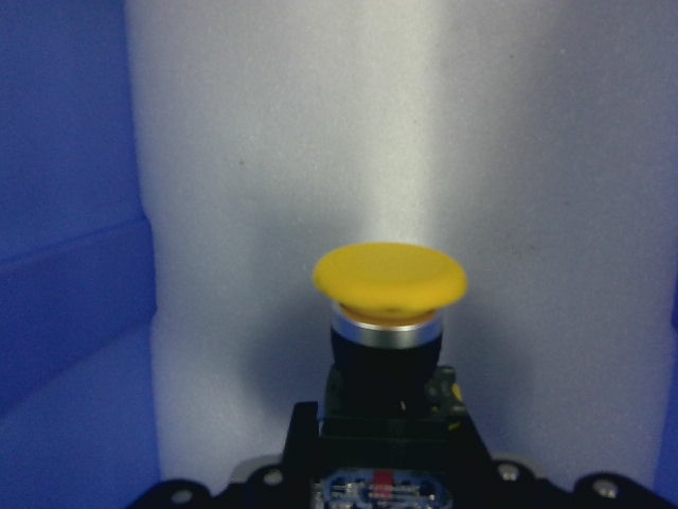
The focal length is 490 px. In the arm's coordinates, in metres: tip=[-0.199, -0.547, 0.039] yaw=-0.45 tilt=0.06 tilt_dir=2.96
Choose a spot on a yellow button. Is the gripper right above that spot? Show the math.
Yellow button: pixel (390, 281)
Where the gripper would land: (377, 432)
Offset right in the image: about 0.004 m
Offset up in the image: about 0.054 m
Image right, in the arm's axes = (cos(yaw), sin(yaw)) = (cos(-0.45), sin(-0.45)) = (0.900, -0.435)
Image up, in the arm's axes = (-sin(yaw), cos(yaw)) = (0.435, 0.900)
Move = offset right * image right + offset up * image up = 0.004 * (0.900, -0.435) + 0.054 * (0.435, 0.900) = (0.027, 0.047) m
Target = tip + move = (-0.199, -0.547) + (0.027, 0.047) = (-0.172, -0.500) m
Length of the move = sqrt(0.027^2 + 0.047^2) = 0.054 m
Lined up (within 0.02 m)? 0.054 >= 0.02, so no
